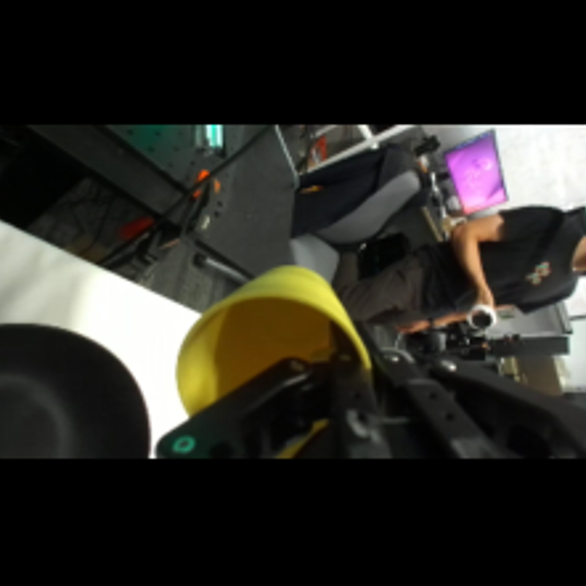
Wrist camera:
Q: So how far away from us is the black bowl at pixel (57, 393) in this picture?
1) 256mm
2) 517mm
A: 1
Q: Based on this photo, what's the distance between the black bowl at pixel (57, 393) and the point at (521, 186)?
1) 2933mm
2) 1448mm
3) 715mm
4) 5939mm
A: 1
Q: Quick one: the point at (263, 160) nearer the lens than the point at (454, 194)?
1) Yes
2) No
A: 1
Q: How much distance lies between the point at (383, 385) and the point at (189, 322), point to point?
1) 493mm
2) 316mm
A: 2
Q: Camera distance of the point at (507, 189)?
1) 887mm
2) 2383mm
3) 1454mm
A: 2
